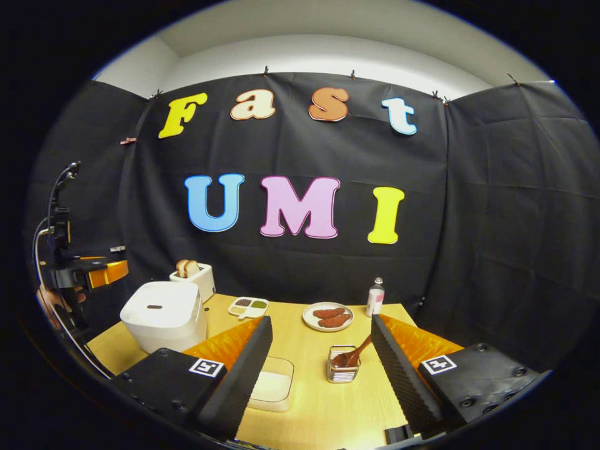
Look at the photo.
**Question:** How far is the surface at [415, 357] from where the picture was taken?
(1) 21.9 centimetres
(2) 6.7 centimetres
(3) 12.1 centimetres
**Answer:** 2

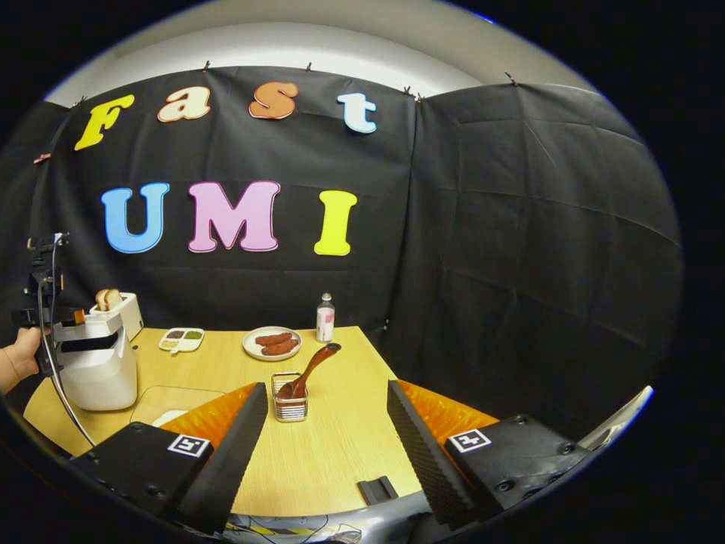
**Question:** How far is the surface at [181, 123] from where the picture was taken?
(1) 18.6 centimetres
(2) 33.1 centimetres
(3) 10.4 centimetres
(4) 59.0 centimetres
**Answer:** 4

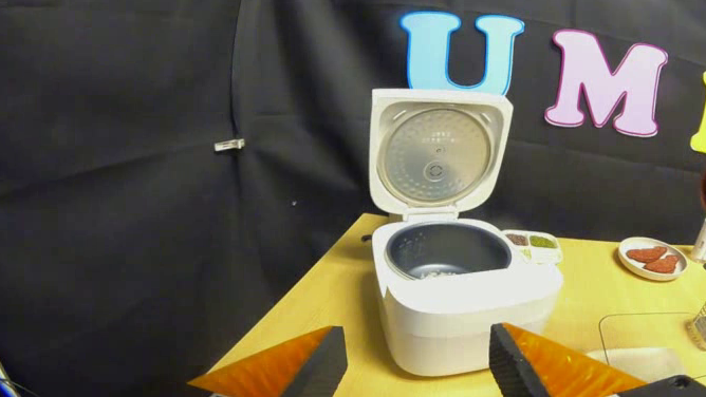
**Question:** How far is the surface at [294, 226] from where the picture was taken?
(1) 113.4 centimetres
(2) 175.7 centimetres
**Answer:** 1

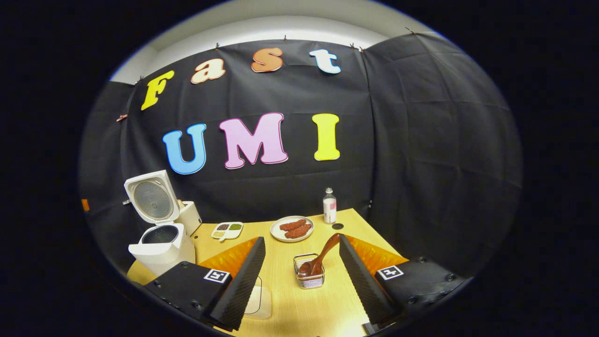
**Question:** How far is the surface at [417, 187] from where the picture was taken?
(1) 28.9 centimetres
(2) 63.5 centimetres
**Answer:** 2

